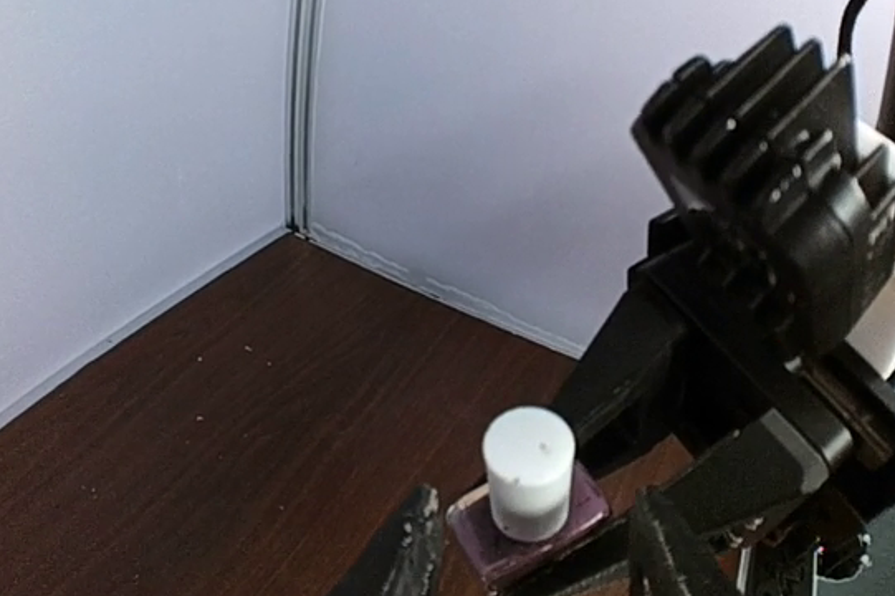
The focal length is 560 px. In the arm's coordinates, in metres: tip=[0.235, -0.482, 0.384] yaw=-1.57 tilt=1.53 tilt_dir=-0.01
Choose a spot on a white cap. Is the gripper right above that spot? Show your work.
White cap: at (528, 446)
Where the gripper would land: (537, 513)
Error right in the picture ~ -0.004 m
Error up in the picture ~ 0.004 m
Picture right, in the arm's axes = (cos(yaw), sin(yaw)) = (cos(-1.57), sin(-1.57)) = (0.001, -1.000)
Picture up, in the arm's axes = (-sin(yaw), cos(yaw)) = (1.000, 0.001)
Move = error right * picture right + error up * picture up = -0.004 * (0.001, -1.000) + 0.004 * (1.000, 0.001) = (0.004, 0.004) m
Target = tip + move = (0.235, -0.482) + (0.004, 0.004) = (0.239, -0.478) m
Distance to move = sqrt(0.004**2 + 0.004**2) = 0.006 m
Lined up (within 0.02 m)? 0.006 < 0.02, so yes
